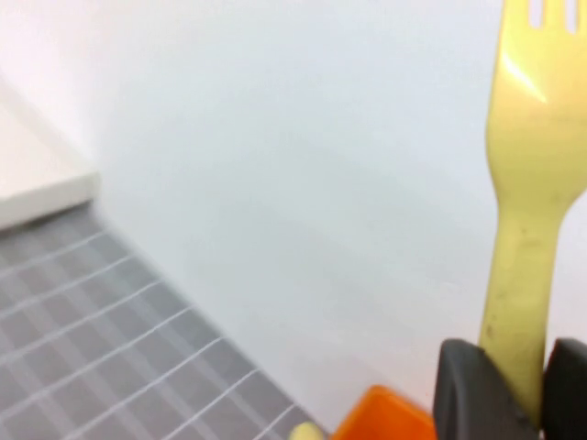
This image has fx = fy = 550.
Prompt: The spot at pixel 328,202 — depth? Round it. Use a full sentence.
Response: Seen from the camera, the spot at pixel 328,202 lies at a depth of 40 cm.

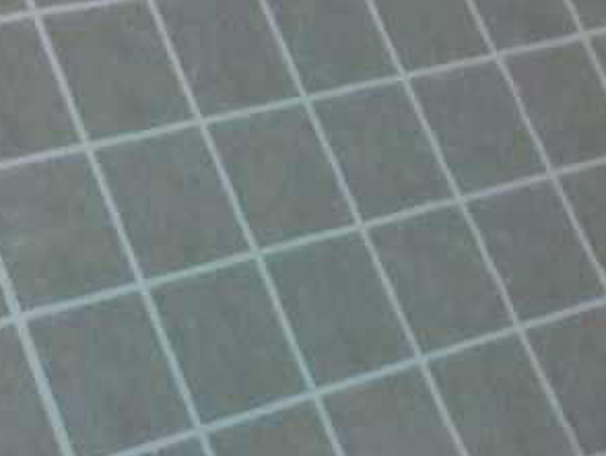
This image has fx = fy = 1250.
Prompt: The spot at pixel 192,393 — depth? Round it. Use a full sentence.
Response: Seen from the camera, the spot at pixel 192,393 lies at a depth of 37 cm.

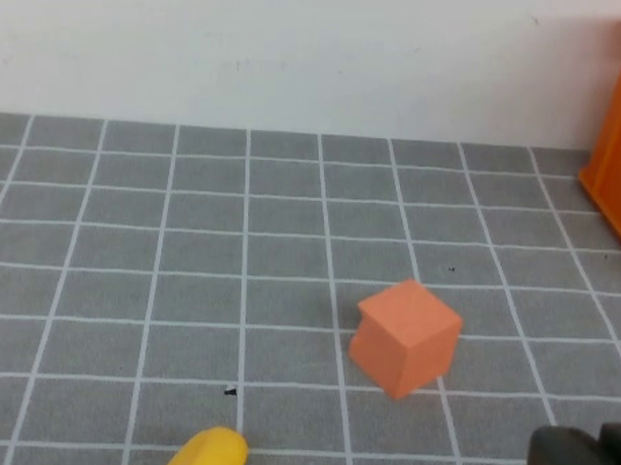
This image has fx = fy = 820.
Prompt: The spot at pixel 117,183 — depth? Round it. Use a full sentence.
Response: Seen from the camera, the spot at pixel 117,183 lies at a depth of 52 cm.

